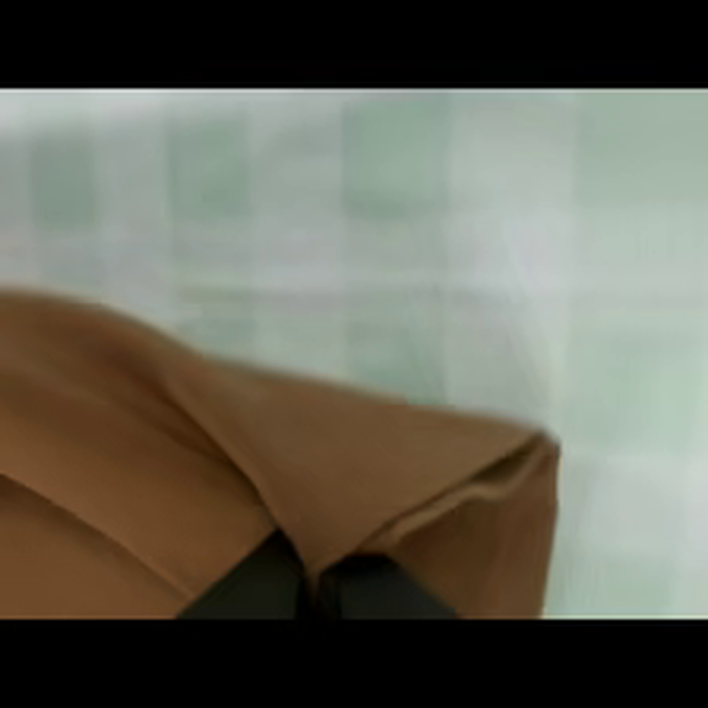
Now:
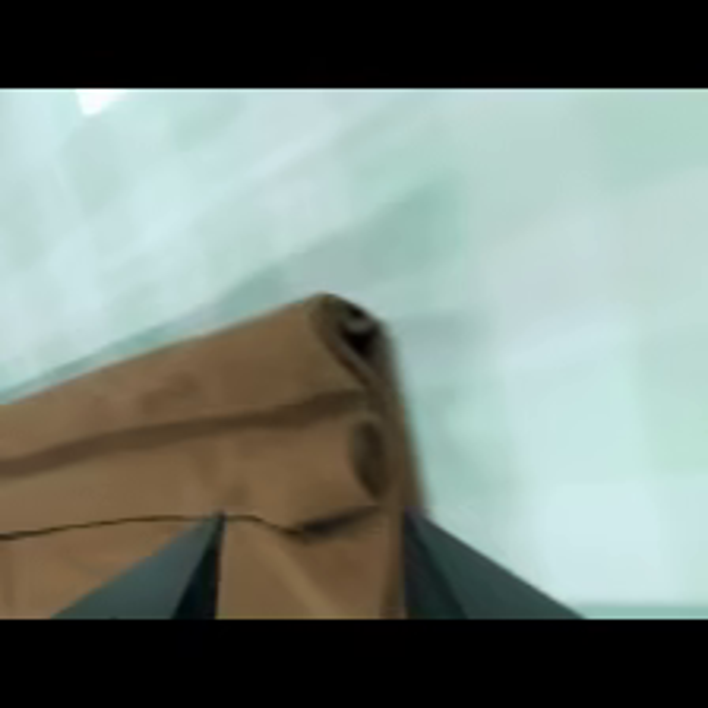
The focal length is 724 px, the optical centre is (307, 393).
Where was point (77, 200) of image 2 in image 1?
[153, 209]
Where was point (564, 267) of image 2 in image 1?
out of view
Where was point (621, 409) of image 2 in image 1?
out of view
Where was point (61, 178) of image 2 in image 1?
[137, 176]
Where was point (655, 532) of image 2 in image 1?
out of view
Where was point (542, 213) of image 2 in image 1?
out of view
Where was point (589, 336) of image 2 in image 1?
out of view
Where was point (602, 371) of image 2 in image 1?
out of view
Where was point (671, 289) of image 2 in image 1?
out of view
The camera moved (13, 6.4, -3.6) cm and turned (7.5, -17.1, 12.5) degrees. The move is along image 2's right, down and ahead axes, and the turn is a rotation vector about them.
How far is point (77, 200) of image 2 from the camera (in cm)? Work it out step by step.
In image 1: (153, 209)
Lens distortion: small
With the camera's turn undone = (153, 209) rotated by (-7.5, 17.1, -12.5) degrees = (347, 323)
Disparity in x = 347 - 77 = 270 px
Pixels from centre = 347 - 307 = 40 px
Depth = (focal length * move right - pixels from centre * move ahead) / disparity = (724 * 13 - 40 * (-3.6)) / 270 = (9412 - (-144)) / 270 = 9556 / 270 = 35.4 cm
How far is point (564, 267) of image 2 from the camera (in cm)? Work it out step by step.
In image 1: out of view, so can't triangulate
Depth by eye ~ 20.8 cm
